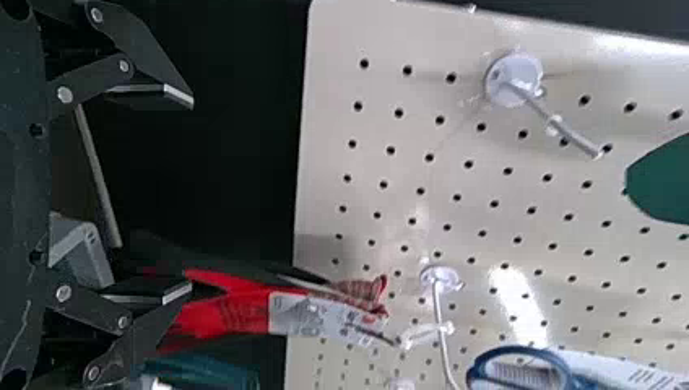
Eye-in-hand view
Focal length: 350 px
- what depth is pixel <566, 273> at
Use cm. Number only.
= 30
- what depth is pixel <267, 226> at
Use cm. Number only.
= 35
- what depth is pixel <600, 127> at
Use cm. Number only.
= 23
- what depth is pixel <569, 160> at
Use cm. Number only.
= 25
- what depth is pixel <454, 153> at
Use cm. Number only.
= 26
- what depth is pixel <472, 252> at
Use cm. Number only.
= 30
